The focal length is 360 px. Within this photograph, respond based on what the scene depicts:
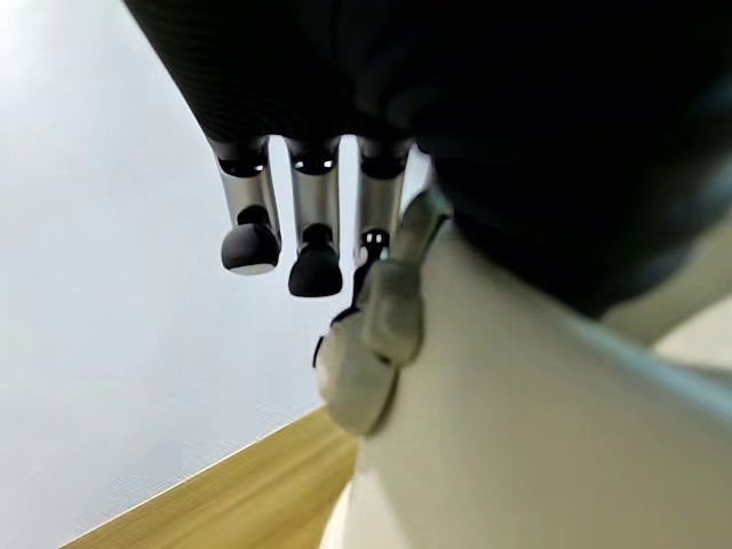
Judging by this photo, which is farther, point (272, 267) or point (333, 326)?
point (272, 267)

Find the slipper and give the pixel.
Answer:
[515,434]

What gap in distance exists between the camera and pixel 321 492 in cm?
12.8

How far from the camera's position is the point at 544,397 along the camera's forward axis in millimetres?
67

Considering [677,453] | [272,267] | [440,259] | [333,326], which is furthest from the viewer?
[272,267]

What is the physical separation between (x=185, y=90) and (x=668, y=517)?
0.380 feet

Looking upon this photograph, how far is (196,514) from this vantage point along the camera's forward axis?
11.4 centimetres

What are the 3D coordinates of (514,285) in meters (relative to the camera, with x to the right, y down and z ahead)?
(0.026, -0.002, 0.067)

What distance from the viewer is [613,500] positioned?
0.185ft

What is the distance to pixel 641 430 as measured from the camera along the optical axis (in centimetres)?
5.5

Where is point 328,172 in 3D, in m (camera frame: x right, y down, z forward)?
(-0.017, -0.046, 0.133)

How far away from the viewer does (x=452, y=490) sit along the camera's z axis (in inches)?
3.60

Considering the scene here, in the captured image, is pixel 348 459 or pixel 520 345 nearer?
pixel 520 345

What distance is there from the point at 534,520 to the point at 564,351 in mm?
32

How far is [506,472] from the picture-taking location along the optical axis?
0.076 meters

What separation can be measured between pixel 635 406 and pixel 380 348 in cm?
4.5

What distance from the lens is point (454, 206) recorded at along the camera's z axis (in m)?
0.066

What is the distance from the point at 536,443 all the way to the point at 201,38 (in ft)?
0.308
